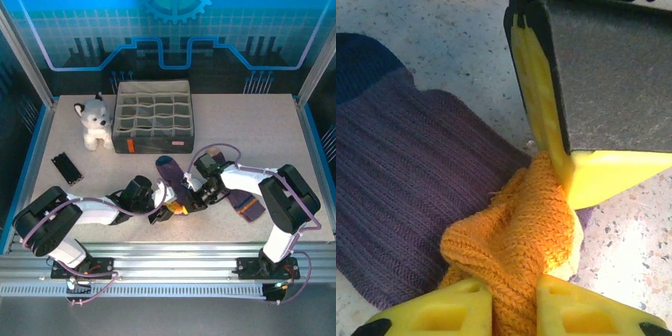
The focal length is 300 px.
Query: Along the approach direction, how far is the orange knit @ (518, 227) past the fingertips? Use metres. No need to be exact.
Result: 0.01
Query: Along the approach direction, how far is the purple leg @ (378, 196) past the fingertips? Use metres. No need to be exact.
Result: 0.04
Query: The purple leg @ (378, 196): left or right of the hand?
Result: left
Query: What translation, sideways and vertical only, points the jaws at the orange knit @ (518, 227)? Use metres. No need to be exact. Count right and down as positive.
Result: [0.00, -0.02]
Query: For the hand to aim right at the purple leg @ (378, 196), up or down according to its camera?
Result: up
